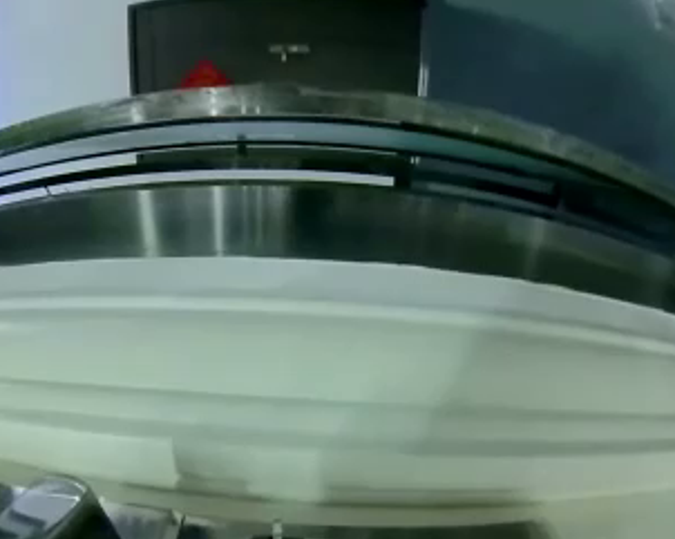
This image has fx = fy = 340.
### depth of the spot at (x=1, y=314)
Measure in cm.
17.4

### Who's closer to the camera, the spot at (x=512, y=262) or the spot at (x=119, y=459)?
spot at (x=119, y=459)

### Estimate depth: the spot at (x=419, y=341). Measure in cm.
19.8

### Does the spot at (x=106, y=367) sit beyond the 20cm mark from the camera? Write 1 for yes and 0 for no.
0

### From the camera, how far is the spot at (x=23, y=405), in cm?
11.9

